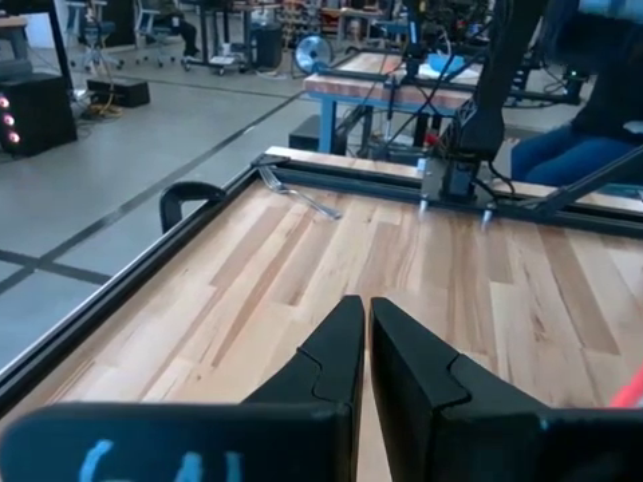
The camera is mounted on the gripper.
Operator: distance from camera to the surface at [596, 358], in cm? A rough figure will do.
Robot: 46 centimeters
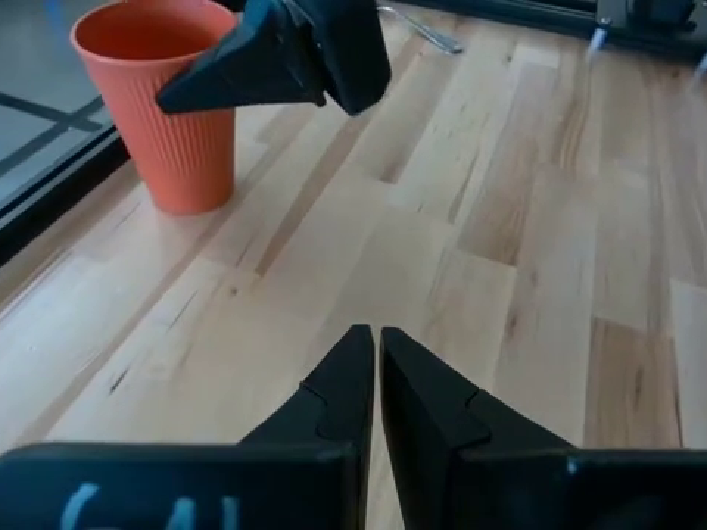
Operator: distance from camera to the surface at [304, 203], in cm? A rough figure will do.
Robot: 33 centimeters
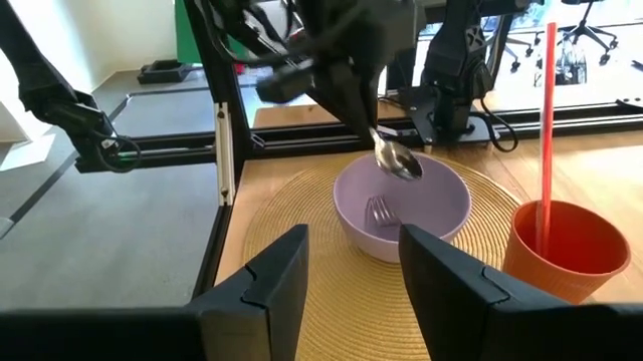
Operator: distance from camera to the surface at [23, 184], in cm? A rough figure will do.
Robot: 190 centimeters
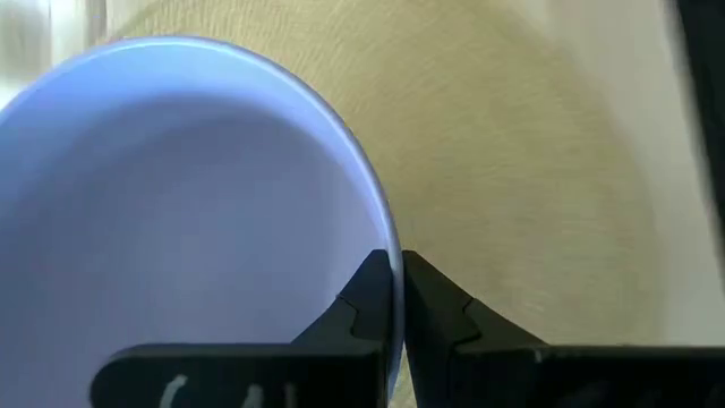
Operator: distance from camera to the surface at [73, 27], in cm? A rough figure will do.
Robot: 24 centimeters
